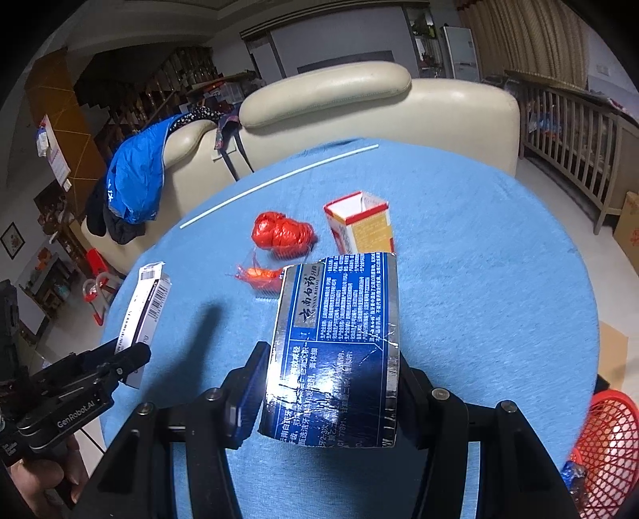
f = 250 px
For the blue cloth @ <136, 168> to be deleted by the crop, which half of the frame should be trimmed off, left or right?
left
Suppose the lens is sharp at the distance of the blue printed wrapper. Is the long white straw blurry from being in front of the focus or behind the focus?
behind the focus
Moving the blue cloth @ <136, 168> which way, left or right, would make it less off-centre in the picture?
right
If y coordinates were measured upward from the bottom edge of the photo, which of the red wrapper ball or the blue printed wrapper would have the larger y?
the red wrapper ball
